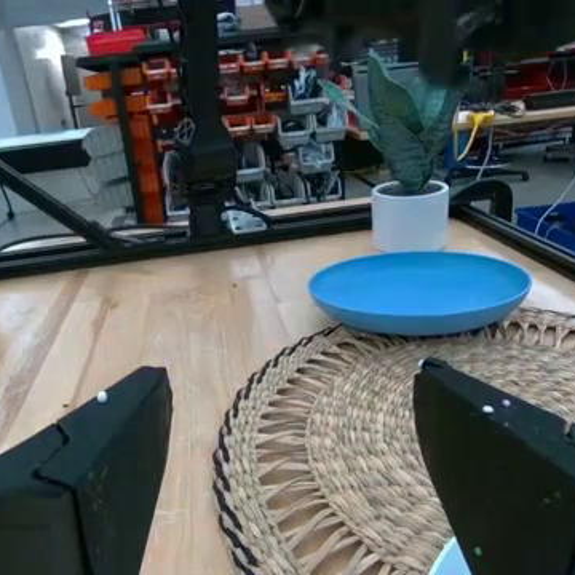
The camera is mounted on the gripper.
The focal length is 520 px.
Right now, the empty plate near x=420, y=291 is 43.6 centimetres from the gripper tips.
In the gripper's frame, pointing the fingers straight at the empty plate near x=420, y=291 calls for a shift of 16.5 centimetres to the right and 12.5 centimetres down.
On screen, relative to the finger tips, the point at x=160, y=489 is lower.
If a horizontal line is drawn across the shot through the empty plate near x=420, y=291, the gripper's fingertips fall below it.
